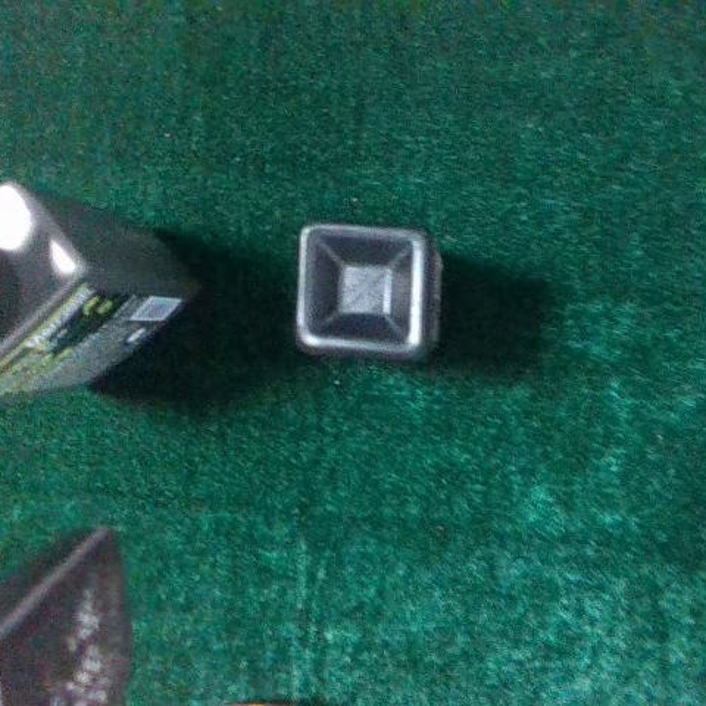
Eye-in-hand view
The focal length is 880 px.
[INFO] lateral gap from the fingertips to the bottle located at [55, 294]: 10.9 centimeters left
[INFO] the bottle located at [55, 294] forward distance from tips along the gripper's axis: 13.7 centimeters
